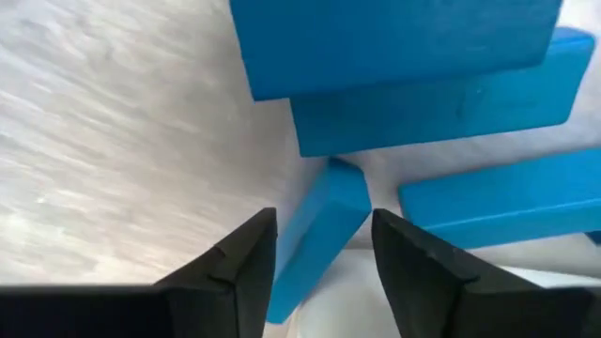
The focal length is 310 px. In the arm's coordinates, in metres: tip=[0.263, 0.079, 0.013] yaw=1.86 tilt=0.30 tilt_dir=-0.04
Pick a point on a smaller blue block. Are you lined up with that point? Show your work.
Smaller blue block: pixel (328, 211)
Going straight down, the gripper lands at: (330, 222)
Gap right in the image ≈ -0.001 m
Gap up in the image ≈ 0.013 m
Image right, in the arm's axes = (cos(yaw), sin(yaw)) = (cos(1.86), sin(1.86)) = (-0.285, 0.958)
Image up, in the arm's axes = (-sin(yaw), cos(yaw)) = (-0.958, -0.285)
Move = gap right * image right + gap up * image up = -0.001 * (-0.285, 0.958) + 0.013 * (-0.958, -0.285) = (-0.012, -0.005) m
New position = tip + move = (0.263, 0.079) + (-0.012, -0.005) = (0.251, 0.074) m
Distance to move = sqrt((-0.012)^2 + (-0.005)^2) = 0.013 m
Lined up (within 0.02 m)? 0.013 < 0.02, so yes
